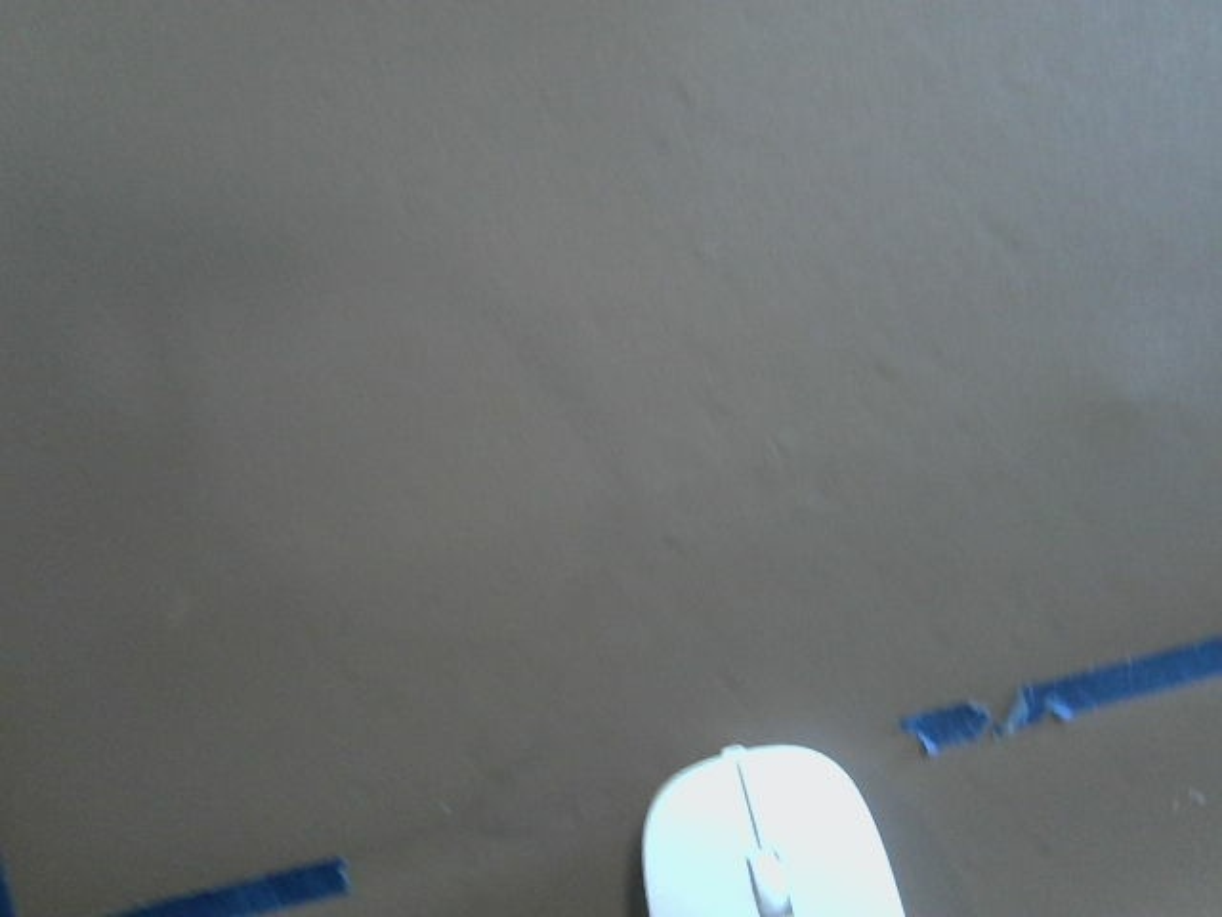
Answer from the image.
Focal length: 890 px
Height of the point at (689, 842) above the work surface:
0.7 inches
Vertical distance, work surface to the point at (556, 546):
0.0 inches
